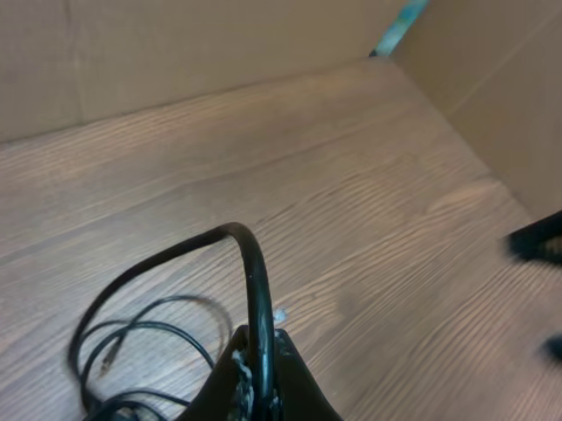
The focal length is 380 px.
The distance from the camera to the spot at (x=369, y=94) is 858 millimetres.
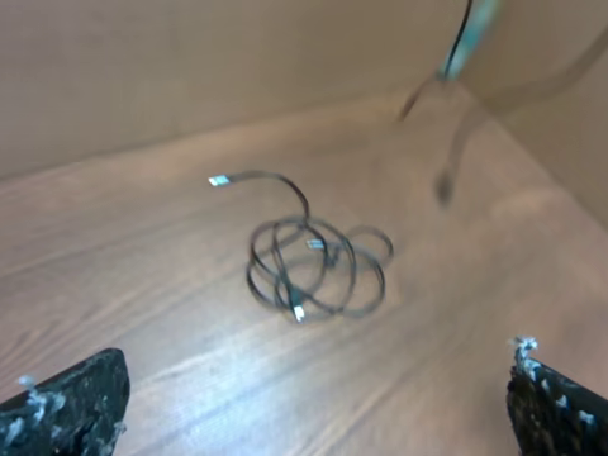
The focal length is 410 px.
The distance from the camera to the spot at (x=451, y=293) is 695 millimetres.
